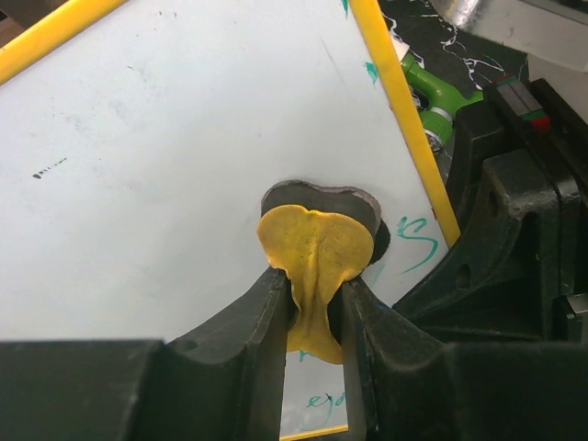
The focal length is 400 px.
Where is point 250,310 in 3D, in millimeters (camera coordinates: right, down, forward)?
(-11, 22, 99)

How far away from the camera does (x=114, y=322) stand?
6.86 inches

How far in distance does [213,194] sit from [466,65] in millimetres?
367

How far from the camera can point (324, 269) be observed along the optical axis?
11.8 cm

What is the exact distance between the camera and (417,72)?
0.368 metres

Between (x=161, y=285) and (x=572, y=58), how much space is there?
5.86 inches

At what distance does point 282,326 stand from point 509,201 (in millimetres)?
73

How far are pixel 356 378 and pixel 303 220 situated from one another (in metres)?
0.047

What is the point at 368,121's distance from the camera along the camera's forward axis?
111mm

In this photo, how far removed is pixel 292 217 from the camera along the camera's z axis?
116 millimetres

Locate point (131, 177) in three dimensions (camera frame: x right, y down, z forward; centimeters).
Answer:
(-5.0, -1.3, 12.5)

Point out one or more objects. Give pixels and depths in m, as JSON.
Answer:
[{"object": "whiteboard", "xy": [139, 184], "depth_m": 0.127}, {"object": "yellow eraser", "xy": [315, 246], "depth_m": 0.116}]

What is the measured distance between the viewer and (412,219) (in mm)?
135

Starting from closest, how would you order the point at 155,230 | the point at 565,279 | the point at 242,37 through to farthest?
the point at 242,37, the point at 565,279, the point at 155,230

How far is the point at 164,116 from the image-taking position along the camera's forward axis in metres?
0.112

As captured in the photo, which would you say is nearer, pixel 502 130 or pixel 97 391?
pixel 97 391

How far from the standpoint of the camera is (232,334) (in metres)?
0.083

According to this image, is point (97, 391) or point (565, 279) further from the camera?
point (565, 279)
